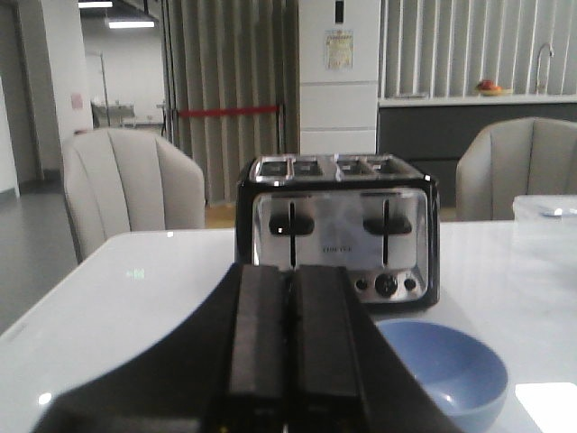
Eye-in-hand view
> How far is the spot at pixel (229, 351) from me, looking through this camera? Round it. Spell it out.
Eight centimetres.
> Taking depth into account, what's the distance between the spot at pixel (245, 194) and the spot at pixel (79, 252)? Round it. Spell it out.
One hundred ten centimetres.
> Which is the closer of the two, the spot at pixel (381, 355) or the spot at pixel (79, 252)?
The spot at pixel (381, 355).
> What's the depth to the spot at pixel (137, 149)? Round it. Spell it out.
One hundred fifty-nine centimetres.
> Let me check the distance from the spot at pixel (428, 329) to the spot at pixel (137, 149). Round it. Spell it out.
One hundred thirty-seven centimetres.
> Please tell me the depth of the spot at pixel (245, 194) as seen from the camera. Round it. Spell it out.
Fifty-four centimetres.
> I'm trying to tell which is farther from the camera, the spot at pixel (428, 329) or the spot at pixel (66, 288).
The spot at pixel (66, 288).
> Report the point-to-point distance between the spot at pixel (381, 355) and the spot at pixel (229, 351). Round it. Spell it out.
Three centimetres.
